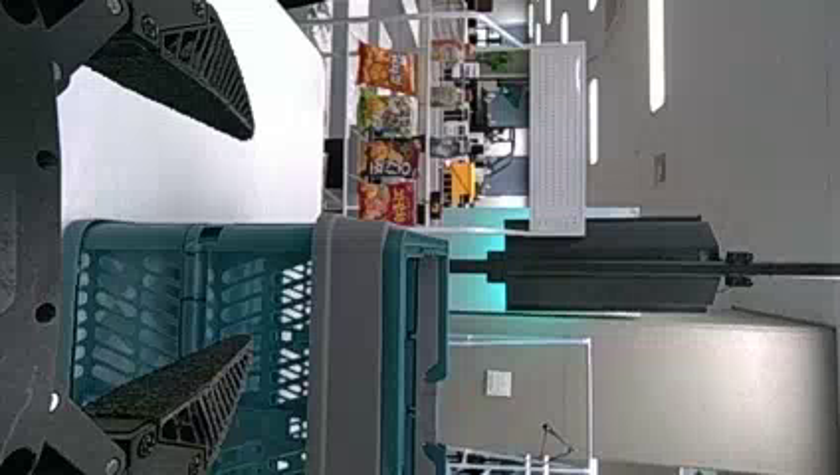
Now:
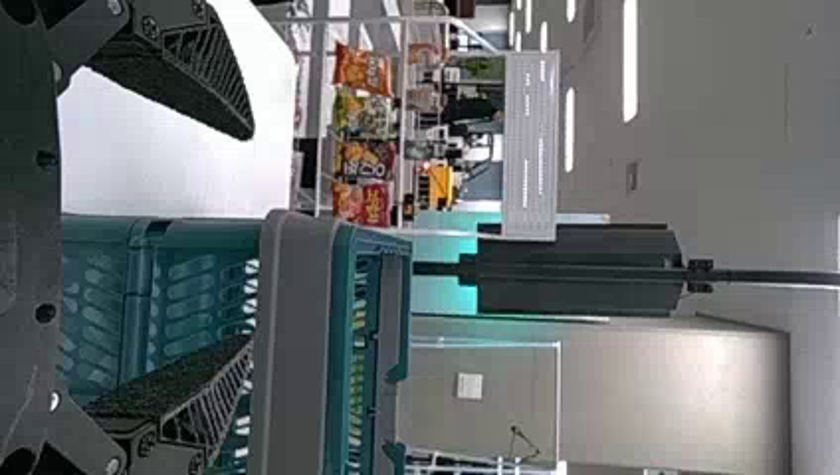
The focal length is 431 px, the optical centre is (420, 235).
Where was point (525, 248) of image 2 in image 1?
[555, 244]
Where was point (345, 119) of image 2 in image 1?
[370, 119]
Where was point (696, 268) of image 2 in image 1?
[734, 261]
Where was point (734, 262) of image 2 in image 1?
[774, 254]
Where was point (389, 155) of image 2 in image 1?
[414, 153]
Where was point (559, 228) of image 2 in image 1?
[588, 223]
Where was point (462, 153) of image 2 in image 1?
[483, 148]
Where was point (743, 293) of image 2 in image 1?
[784, 287]
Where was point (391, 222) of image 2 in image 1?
[417, 221]
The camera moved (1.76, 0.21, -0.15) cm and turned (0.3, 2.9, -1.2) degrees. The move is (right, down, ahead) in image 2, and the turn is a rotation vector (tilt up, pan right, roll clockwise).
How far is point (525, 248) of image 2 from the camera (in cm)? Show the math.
Match in image 1: (555, 244)
Lens distortion: small
Without the rotation = (555, 244) rotated by (-0.3, -2.9, 1.2) degrees = (531, 249)
Disparity in x = 531 - 525 = 6 px, too small to triangulate
Depth ≈ 154.9 cm
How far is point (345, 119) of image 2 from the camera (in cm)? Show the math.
Match in image 1: (370, 119)
Lens distortion: small
Without the rotation = (370, 119) rotated by (-0.3, -2.9, 1.2) degrees = (350, 119)
Disparity in x = 350 - 345 = 5 px, too small to triangulate
Depth ≈ 155.4 cm
